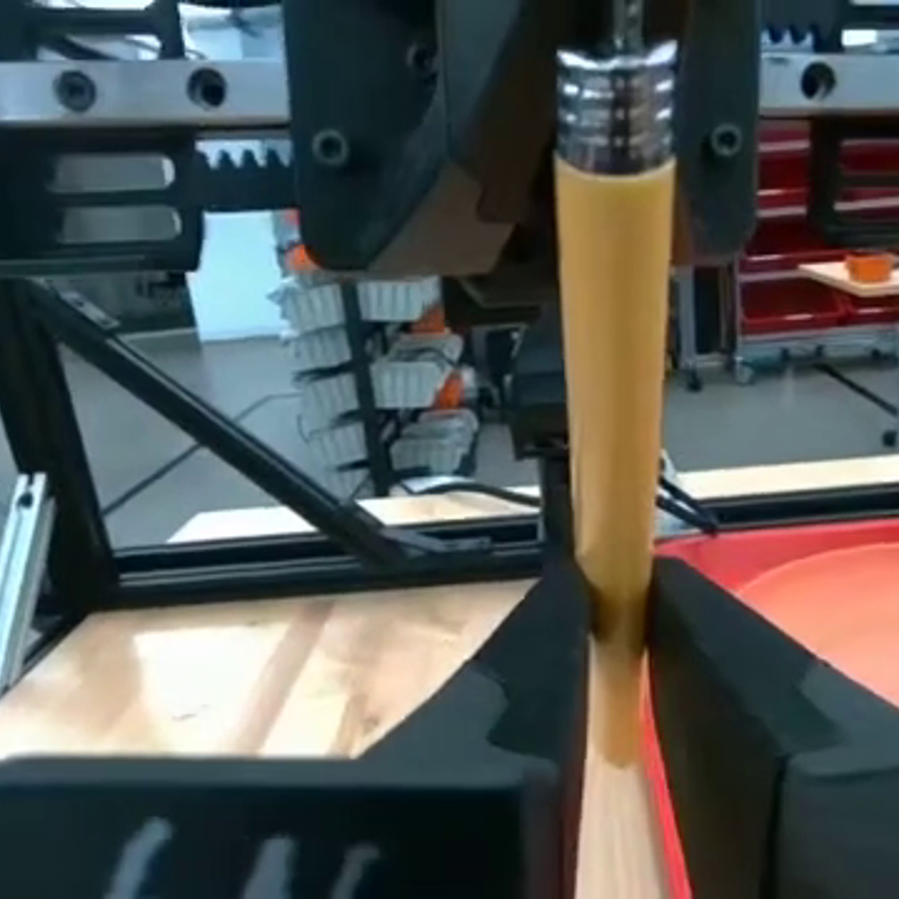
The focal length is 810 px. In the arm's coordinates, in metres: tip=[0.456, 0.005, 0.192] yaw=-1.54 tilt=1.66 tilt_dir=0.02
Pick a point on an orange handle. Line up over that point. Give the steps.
Orange handle: at (613, 538)
Going straight down, the gripper lands at: (605, 591)
Gap right in the picture ≈ 0.001 m
Gap up in the picture ≈ -0.014 m (as if seen from straight overhead; perspective puts the point's pixel above the landing spot)
Picture right, in the arm's axes = (cos(yaw), sin(yaw)) = (cos(-1.54), sin(-1.54)) = (0.031, -1.000)
Picture up, in the arm's axes = (-sin(yaw), cos(yaw)) = (1.000, 0.031)
Move = gap right * picture right + gap up * picture up = 0.001 * (0.031, -1.000) + (-0.014) * (1.000, 0.031) = (-0.014, -0.001) m
New position = tip + move = (0.456, 0.005) + (-0.014, -0.001) = (0.442, 0.004) m
Distance to move = sqrt((-0.014)^2 + (-0.001)^2) = 0.014 m
Lined up before moving (within 0.02 m)? 0.014 < 0.02, so yes
